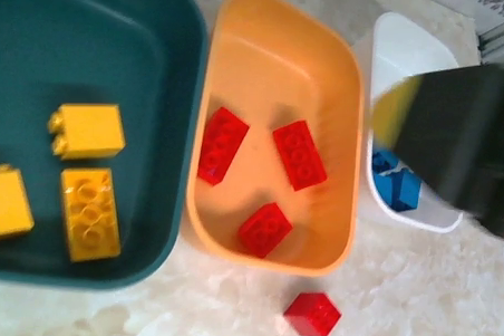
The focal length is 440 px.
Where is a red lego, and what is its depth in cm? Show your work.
Location: (311, 313)
Edge pixels: (294, 299), (332, 330)
Span in the image = sqrt((332 - 294)^2 + (330 - 299)^2) = 49 px
Physical span ≈ 4.9 cm
Depth = focal length * physical span / span in the image = 440 * 4.9 / 49 = 44.0 cm
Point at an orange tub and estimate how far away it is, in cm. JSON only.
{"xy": [348, 152], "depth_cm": 43.7}
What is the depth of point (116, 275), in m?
0.298
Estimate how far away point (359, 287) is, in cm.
49.4
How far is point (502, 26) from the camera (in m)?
0.753
